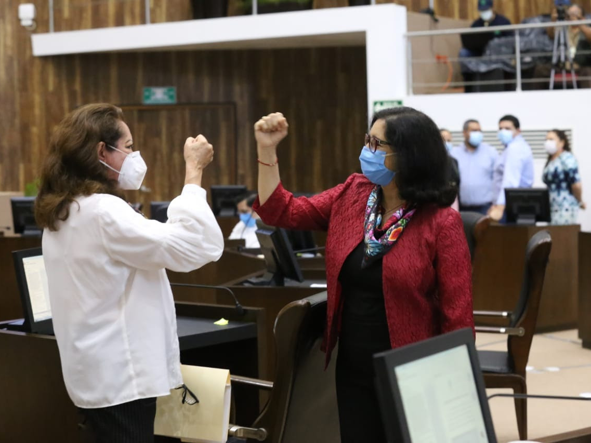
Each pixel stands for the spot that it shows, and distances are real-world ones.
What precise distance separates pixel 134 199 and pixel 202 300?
6468 millimetres

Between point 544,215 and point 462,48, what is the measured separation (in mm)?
4309

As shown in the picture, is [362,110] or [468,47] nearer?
[468,47]

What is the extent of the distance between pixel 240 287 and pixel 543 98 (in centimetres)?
561

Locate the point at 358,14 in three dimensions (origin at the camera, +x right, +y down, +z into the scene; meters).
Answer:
(0.67, -2.19, 9.46)

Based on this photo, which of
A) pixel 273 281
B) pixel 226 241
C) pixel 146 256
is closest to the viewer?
pixel 146 256

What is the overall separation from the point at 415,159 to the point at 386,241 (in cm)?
20

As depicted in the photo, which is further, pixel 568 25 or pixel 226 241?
pixel 568 25

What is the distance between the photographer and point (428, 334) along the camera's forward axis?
2.10 m

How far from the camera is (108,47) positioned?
10.9m

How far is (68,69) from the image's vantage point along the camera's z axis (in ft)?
40.5

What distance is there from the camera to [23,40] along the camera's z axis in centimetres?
1221

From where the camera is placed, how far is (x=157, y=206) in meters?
8.24

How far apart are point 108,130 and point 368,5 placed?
8.16 meters

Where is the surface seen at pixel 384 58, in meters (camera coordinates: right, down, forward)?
(0.94, -1.71, 9.42)

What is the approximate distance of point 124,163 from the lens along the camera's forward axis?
7.15 feet

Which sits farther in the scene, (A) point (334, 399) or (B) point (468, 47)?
(B) point (468, 47)

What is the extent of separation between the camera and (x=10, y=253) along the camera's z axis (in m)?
7.05

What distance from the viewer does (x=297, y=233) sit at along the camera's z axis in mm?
5543

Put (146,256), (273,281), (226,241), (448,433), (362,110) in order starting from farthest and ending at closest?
(362,110), (226,241), (273,281), (146,256), (448,433)

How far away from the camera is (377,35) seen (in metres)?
9.42

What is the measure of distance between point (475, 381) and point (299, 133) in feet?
36.3

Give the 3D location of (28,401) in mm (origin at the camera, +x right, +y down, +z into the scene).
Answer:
(-917, 619, 3067)
